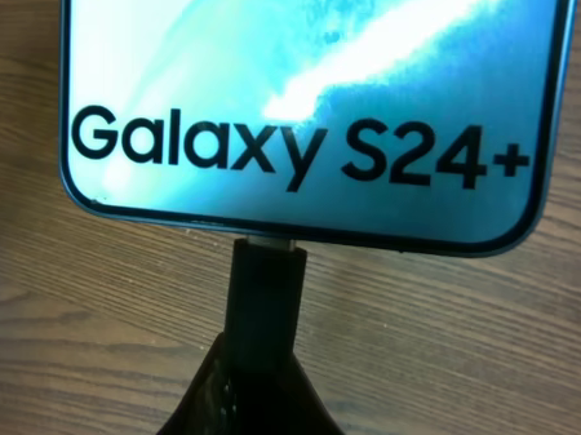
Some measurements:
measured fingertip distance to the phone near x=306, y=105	59 mm.
